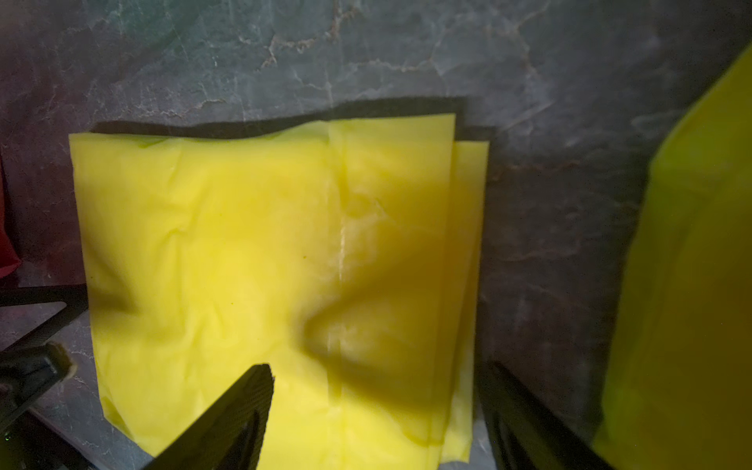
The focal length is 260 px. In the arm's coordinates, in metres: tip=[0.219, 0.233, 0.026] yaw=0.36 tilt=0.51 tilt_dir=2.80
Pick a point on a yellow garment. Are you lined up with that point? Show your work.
Yellow garment: at (288, 248)
Spot straight below the gripper: (381, 368)
Offset right in the image ~ -0.040 m
Offset up in the image ~ 0.042 m
Image right, in the arm's axes = (cos(yaw), sin(yaw)) = (cos(0.36), sin(0.36)) = (0.936, 0.352)
Image up, in the arm's axes = (-sin(yaw), cos(yaw)) = (-0.352, 0.936)
Move = offset right * image right + offset up * image up = -0.040 * (0.936, 0.352) + 0.042 * (-0.352, 0.936) = (-0.052, 0.025) m
Target = tip + move = (0.219, 0.233) + (-0.052, 0.025) = (0.167, 0.258) m
Distance to move = sqrt((-0.052)**2 + 0.025**2) = 0.058 m
Lined up (within 0.02 m)? 0.058 >= 0.02, so no
